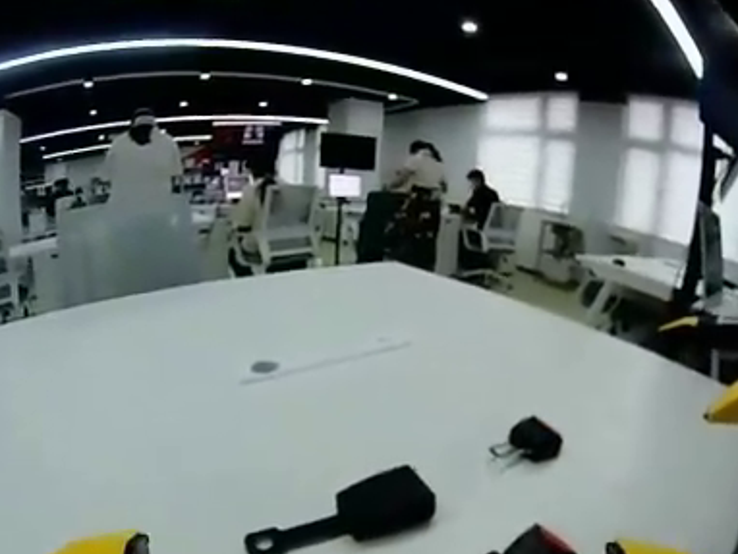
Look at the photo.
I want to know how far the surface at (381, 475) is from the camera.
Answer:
32.5 centimetres
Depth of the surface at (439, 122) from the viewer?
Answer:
563.0 centimetres
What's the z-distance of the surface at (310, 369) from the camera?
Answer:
59.1 centimetres
